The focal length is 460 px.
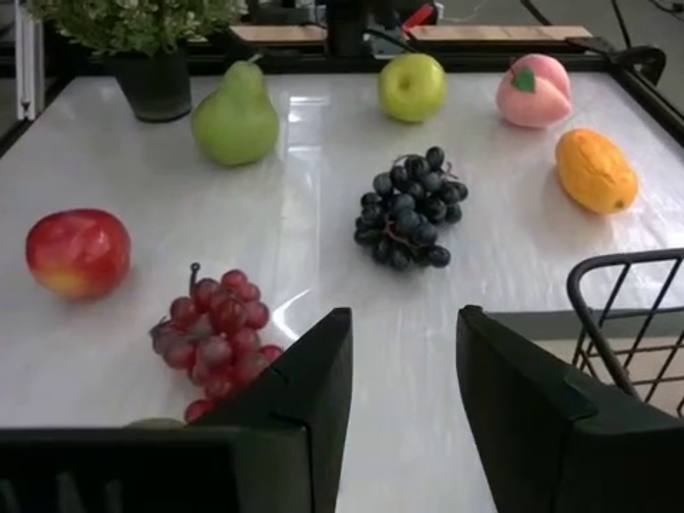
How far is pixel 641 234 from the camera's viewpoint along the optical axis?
38.4 cm

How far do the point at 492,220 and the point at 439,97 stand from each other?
17.1 centimetres

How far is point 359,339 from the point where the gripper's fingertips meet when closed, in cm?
21.1

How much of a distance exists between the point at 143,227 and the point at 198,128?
10.6 centimetres

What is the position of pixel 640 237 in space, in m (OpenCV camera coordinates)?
(0.257, -0.017, 0.381)

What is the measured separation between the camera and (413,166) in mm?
401

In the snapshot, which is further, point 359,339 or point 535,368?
point 359,339

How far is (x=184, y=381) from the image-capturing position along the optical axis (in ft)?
0.974

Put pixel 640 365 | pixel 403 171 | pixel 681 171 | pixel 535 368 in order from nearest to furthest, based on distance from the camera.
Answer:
pixel 535 368
pixel 640 365
pixel 403 171
pixel 681 171

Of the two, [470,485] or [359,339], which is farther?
[359,339]

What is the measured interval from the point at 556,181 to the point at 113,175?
43.3 cm

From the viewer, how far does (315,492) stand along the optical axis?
0.064 meters

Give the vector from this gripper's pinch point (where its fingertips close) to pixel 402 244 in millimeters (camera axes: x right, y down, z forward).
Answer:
(29, -27, 243)

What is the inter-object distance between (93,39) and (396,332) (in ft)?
1.257

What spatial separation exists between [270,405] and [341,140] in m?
0.463

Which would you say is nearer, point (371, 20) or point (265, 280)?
point (265, 280)

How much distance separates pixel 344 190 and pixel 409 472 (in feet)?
0.861

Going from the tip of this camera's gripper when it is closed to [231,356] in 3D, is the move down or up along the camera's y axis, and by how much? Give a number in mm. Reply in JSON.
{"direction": "down", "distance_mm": 36}

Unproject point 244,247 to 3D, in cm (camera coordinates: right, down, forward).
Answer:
(-7.9, -0.8, 38.4)

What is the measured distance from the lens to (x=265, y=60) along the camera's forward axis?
2.049 feet

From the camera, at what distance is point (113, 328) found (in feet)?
1.078

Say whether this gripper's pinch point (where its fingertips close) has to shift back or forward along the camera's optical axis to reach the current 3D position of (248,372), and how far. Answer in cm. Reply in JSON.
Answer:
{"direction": "forward", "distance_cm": 14.1}

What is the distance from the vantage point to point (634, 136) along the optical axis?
1.645 ft

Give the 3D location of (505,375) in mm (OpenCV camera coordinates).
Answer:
(28, 20, 76)

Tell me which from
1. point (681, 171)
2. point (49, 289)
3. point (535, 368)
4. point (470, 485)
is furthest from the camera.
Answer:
point (681, 171)

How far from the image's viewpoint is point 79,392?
0.293 meters

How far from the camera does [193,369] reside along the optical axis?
0.265 metres
